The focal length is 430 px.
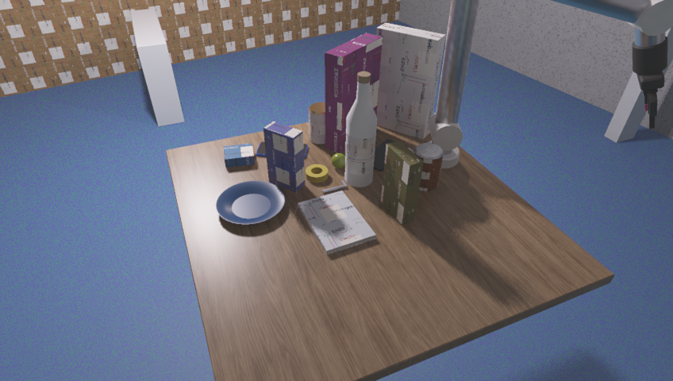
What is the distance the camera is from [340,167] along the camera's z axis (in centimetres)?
121.6

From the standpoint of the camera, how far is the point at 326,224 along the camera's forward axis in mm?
1024

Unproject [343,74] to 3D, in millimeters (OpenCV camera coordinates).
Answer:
(18, -305, 1139)

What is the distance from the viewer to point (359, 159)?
1105 mm

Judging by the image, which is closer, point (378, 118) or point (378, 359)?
point (378, 359)

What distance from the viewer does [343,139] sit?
126.7cm

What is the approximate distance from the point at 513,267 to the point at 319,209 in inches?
18.07

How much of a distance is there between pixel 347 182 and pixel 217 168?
1.214 ft

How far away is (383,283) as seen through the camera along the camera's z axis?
0.903 m

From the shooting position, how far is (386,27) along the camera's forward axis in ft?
4.083

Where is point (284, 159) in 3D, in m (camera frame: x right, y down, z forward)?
(-0.131, -0.079, 1.092)

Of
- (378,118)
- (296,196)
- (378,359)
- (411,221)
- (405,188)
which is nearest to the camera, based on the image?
(378,359)

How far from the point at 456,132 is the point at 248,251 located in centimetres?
62.7

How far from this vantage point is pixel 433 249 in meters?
0.982

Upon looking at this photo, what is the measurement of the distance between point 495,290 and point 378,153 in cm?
53.7

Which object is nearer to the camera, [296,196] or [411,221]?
[411,221]

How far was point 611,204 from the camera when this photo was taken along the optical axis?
2434 millimetres
